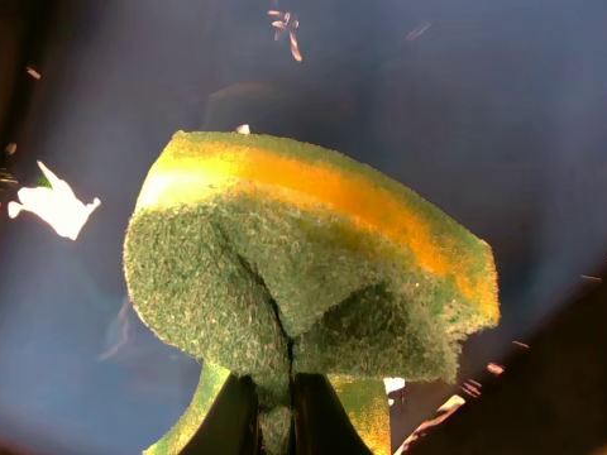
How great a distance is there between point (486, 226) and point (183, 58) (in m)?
0.102

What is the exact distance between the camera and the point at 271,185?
0.068 meters

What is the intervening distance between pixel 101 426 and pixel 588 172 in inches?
7.78

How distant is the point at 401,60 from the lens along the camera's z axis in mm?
110

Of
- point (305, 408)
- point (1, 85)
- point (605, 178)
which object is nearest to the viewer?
point (305, 408)

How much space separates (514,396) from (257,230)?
0.117m

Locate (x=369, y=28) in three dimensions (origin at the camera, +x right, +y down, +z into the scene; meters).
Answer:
(0.017, -0.051, 0.106)

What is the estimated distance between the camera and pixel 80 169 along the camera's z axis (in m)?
0.118

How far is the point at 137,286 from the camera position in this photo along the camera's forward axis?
7.8 cm

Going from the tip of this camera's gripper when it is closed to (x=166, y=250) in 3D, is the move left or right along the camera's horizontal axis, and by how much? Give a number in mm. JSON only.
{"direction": "left", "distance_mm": 18}

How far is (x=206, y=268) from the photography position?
73 mm

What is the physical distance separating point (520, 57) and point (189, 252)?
0.099 metres

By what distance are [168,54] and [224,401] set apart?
0.087 metres

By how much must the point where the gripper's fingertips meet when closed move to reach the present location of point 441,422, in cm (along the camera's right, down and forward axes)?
(5.8, 3.9, 6.1)

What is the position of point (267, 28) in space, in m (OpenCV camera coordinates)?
(-0.009, -0.051, 0.105)

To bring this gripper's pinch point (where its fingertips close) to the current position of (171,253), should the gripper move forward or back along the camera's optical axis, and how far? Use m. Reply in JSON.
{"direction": "back", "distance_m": 0.022}

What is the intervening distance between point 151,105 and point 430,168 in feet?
0.268

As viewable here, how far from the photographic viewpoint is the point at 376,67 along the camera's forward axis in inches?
4.34

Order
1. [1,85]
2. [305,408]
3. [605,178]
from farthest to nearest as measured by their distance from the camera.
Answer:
1. [605,178]
2. [1,85]
3. [305,408]

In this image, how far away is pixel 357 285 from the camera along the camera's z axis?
72mm

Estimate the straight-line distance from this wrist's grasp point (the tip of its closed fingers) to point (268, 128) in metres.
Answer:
0.065

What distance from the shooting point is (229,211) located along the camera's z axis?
0.224ft

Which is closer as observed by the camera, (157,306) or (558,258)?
(157,306)

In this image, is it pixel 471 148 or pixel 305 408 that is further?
pixel 471 148

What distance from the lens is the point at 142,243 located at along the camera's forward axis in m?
0.074

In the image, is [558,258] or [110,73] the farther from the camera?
[558,258]

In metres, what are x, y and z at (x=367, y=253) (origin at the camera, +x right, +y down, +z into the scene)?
(0.010, 0.004, 0.069)
